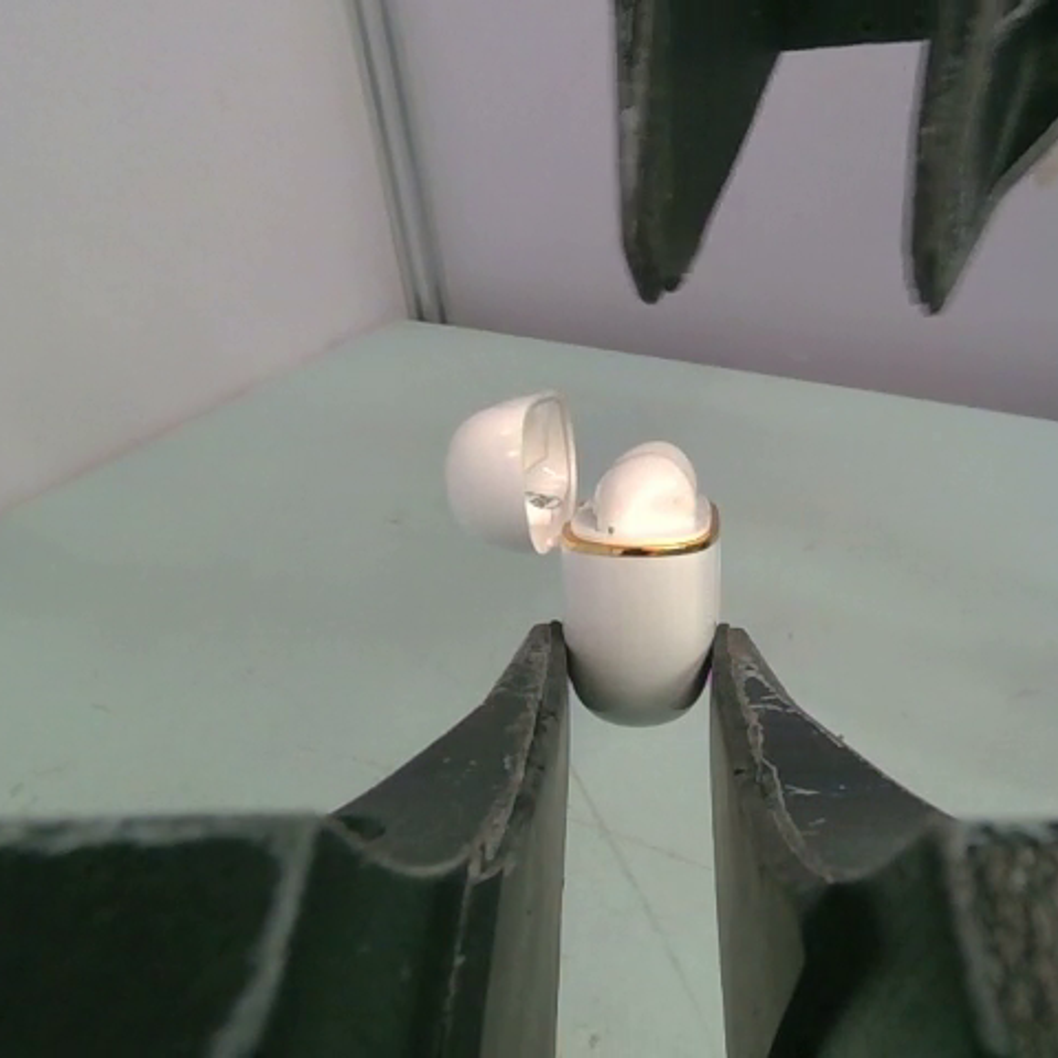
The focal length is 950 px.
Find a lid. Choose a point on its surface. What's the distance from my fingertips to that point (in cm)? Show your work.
Where the fingertips would meet: at (650, 644), depth ≈ 14.9 cm
Lid: at (512, 441), depth ≈ 12.8 cm
Forward = object depth - fingertip depth = 12.8 - 14.9 = -2.1 cm
Right of the fingertips ≈ -1.8 cm
Down from the fingertips ≈ -3.0 cm
Total distance = √(forward² + right² + down²) = √((-2.1)² + (-1.8)² + (-3.0)²) = 4.1 cm
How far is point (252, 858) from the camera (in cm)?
3.5
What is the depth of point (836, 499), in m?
0.574
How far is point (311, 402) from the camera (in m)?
0.741
